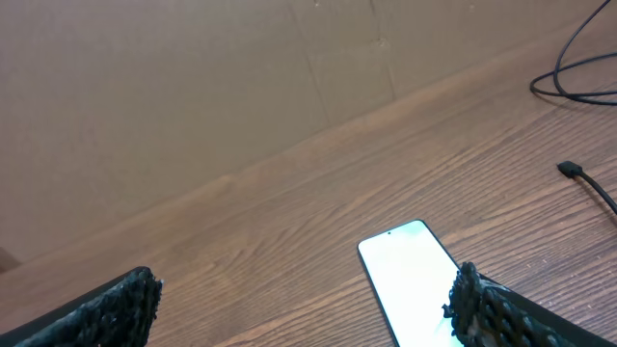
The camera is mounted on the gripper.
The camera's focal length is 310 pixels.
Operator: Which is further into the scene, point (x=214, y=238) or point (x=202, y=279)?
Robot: point (x=214, y=238)
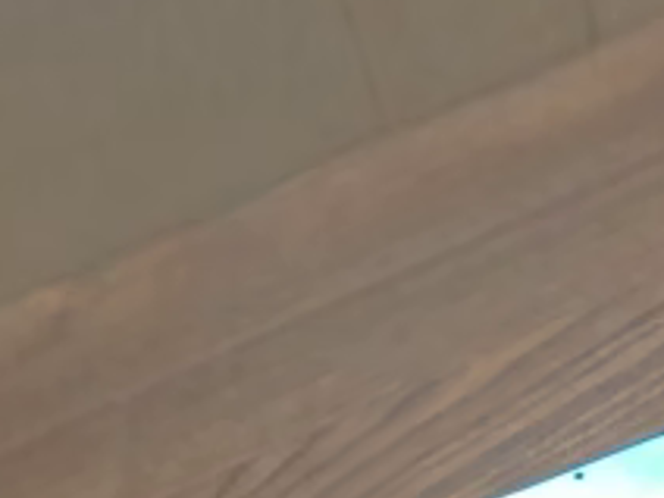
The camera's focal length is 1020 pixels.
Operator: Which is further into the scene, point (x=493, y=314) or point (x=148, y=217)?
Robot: point (x=148, y=217)
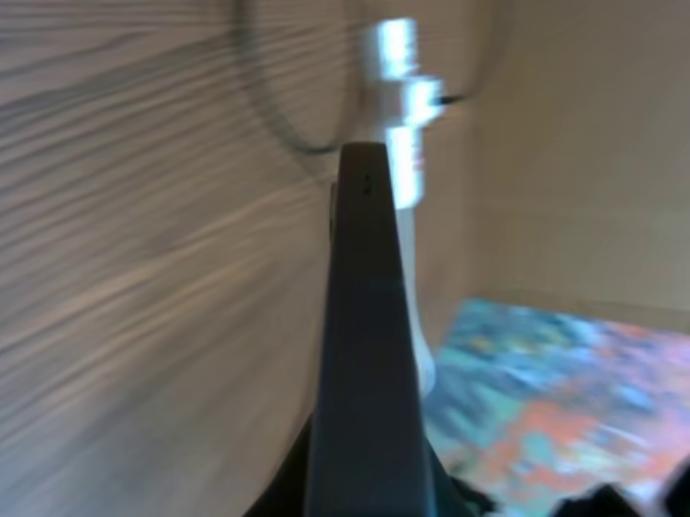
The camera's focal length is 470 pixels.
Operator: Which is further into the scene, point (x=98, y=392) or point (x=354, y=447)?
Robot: point (x=98, y=392)
